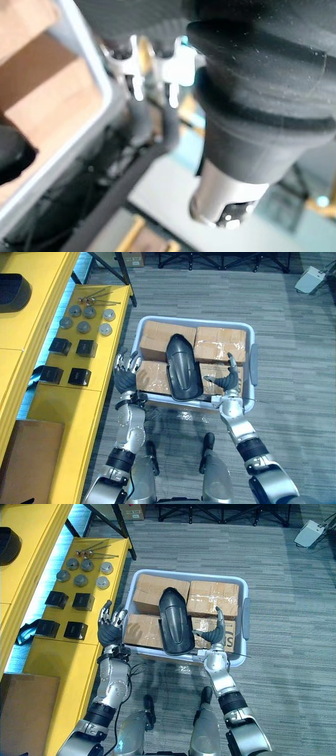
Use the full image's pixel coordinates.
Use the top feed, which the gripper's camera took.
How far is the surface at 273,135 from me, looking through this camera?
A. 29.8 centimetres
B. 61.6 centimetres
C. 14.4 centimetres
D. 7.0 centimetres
D
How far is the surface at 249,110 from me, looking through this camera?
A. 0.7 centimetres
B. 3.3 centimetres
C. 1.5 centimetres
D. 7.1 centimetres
D
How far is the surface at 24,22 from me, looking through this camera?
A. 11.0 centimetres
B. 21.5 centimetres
B
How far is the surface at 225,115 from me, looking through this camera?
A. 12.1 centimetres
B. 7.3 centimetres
B
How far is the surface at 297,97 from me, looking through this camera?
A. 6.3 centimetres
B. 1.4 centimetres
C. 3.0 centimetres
A
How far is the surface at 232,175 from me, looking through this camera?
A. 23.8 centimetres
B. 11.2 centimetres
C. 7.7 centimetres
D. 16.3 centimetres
B
